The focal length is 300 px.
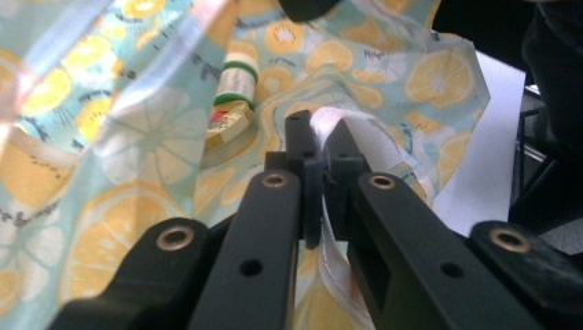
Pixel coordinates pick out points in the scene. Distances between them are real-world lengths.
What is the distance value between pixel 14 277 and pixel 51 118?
0.426ft

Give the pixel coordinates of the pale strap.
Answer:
(330, 268)

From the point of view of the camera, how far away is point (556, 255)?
0.188 ft

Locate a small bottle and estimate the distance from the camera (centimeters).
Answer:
[230,103], 25.0 centimeters

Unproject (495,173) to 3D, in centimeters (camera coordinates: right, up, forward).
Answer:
(22.4, -1.0, 32.6)

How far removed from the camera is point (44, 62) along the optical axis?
274mm

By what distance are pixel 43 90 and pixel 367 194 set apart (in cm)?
31.3

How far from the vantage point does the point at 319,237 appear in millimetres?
90

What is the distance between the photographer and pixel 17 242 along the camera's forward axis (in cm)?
20.3

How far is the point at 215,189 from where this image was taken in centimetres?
23.6

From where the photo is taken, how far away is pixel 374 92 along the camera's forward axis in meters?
0.30

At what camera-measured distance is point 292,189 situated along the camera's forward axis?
0.250ft

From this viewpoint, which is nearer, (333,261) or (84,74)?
(333,261)

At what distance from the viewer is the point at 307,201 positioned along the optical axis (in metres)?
0.09

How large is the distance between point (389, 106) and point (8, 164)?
32.7 cm

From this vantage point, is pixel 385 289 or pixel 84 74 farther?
pixel 84 74

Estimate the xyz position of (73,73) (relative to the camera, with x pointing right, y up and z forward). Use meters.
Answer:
(-0.201, 0.085, 0.273)

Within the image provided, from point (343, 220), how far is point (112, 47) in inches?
12.02

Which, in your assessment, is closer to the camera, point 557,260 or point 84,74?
point 557,260
